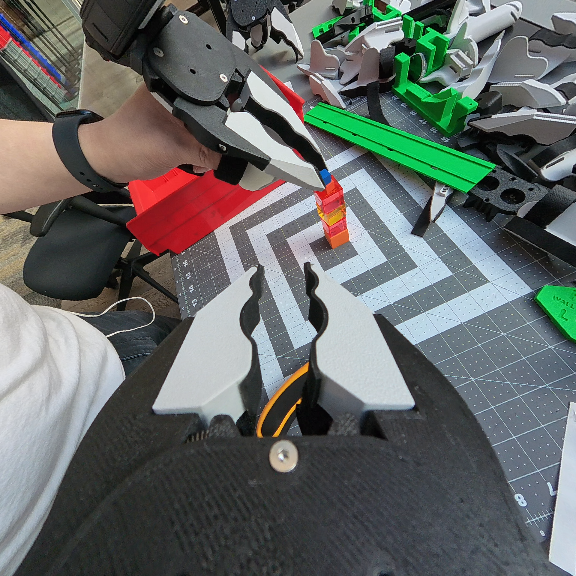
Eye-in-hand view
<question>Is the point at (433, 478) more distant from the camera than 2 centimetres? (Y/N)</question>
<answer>Y</answer>
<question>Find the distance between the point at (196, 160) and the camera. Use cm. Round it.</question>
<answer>21 centimetres</answer>
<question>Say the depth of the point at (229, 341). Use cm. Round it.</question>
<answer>8 centimetres</answer>
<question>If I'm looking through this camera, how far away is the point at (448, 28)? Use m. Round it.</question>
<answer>0.40 metres</answer>
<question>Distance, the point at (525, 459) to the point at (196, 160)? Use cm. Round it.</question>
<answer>38 centimetres</answer>
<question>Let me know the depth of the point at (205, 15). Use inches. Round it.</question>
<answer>110 inches</answer>
